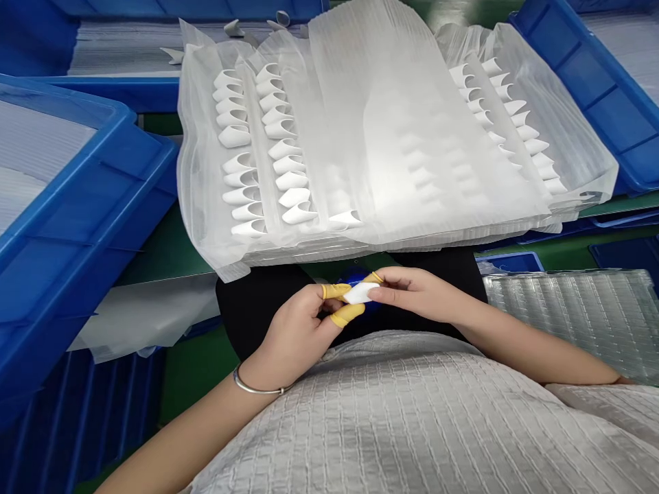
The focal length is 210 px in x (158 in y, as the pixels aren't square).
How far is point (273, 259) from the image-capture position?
28.5 centimetres

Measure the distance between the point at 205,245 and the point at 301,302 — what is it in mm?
122

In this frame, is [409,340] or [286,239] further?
[409,340]

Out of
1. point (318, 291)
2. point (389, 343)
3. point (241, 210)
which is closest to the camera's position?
point (318, 291)

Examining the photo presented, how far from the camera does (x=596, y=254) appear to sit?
988mm

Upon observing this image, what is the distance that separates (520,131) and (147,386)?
163.6cm

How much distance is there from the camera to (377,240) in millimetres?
210

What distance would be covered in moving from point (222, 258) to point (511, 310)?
634mm

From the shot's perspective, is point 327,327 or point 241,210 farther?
point 241,210

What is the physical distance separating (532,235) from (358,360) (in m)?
0.915

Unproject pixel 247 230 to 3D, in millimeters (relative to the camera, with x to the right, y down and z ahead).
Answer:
(-85, -24, 253)

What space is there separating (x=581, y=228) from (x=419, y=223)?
0.735m

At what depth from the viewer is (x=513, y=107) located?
25.9cm

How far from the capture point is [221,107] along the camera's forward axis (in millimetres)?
306

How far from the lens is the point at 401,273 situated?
23.2cm

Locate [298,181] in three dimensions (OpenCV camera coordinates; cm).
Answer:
(-3.5, -10.5, 27.0)

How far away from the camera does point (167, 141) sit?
1.158 ft

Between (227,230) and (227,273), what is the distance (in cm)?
7.4

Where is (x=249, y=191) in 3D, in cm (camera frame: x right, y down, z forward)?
(-9.2, -8.8, 28.0)

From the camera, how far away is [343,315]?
224mm

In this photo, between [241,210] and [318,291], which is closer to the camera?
[318,291]

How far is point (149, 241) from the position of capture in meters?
0.408

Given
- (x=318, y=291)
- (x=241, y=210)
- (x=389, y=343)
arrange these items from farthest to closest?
1. (x=389, y=343)
2. (x=241, y=210)
3. (x=318, y=291)
